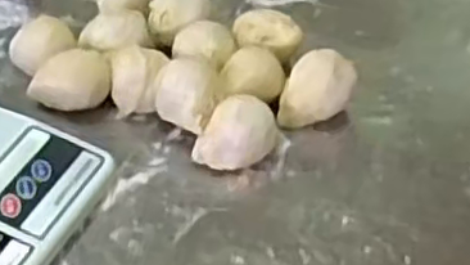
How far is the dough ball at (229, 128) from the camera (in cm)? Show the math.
Edges: (196, 137), (277, 137)
Actual size ≈ 5.0 cm
Apparent size = 277 - 196 = 81 px
Focal length ≈ 840 px
Depth = focal length × actual size / apparent size = 840 × 5.0 / 81 = 51.9 cm
